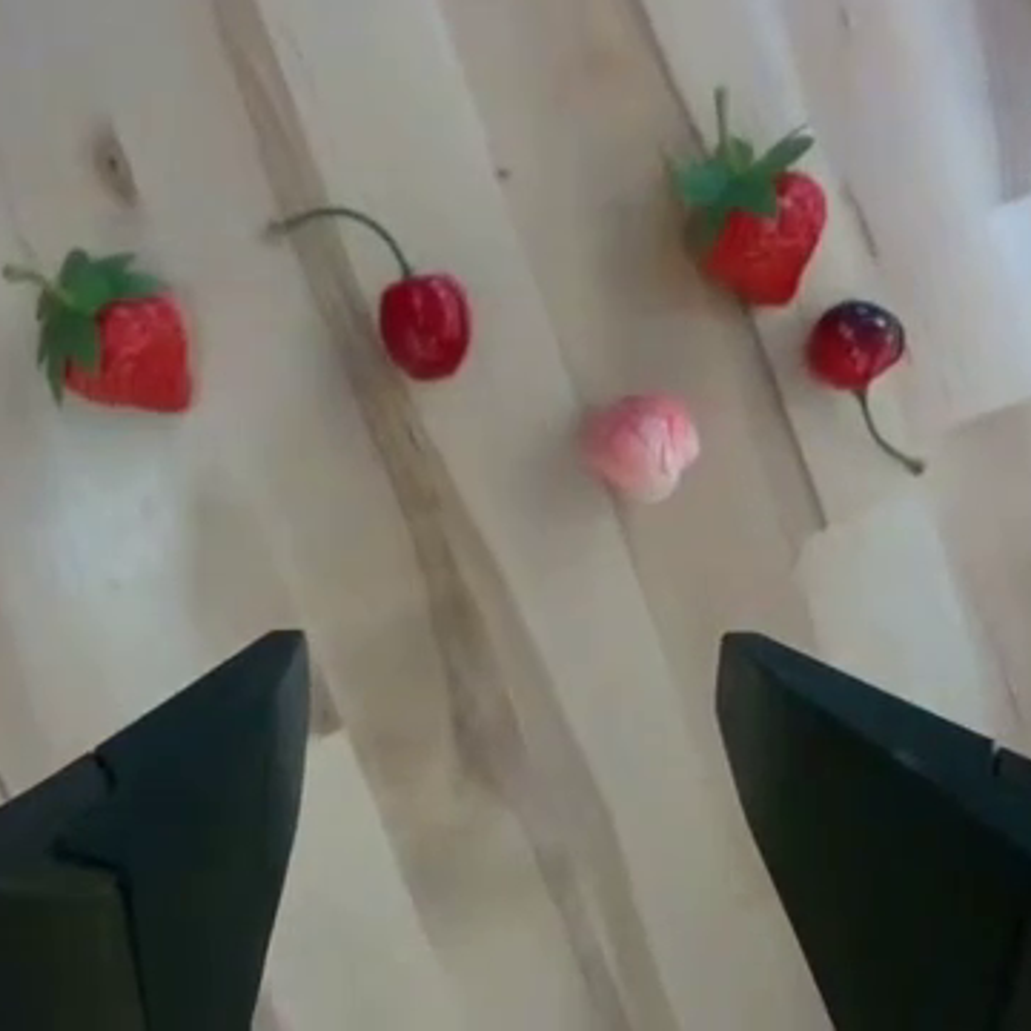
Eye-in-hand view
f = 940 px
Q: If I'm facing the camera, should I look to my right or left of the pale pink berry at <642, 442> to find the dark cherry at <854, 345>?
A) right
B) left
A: B
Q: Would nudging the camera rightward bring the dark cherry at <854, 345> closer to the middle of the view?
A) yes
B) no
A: A
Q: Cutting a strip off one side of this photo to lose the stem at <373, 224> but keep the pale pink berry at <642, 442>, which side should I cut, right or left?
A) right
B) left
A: B
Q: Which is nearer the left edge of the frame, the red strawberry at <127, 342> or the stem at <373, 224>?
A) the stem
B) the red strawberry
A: B
